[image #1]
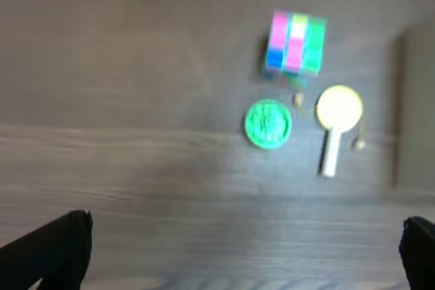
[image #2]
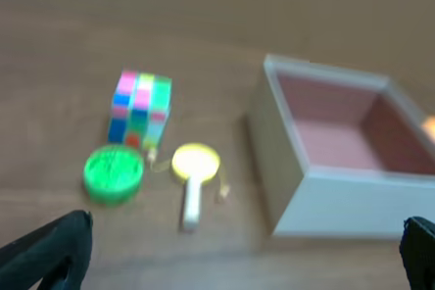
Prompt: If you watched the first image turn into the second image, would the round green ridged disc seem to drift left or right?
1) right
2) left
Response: 2) left

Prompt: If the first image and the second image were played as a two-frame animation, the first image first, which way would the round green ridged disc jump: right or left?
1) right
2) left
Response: 2) left

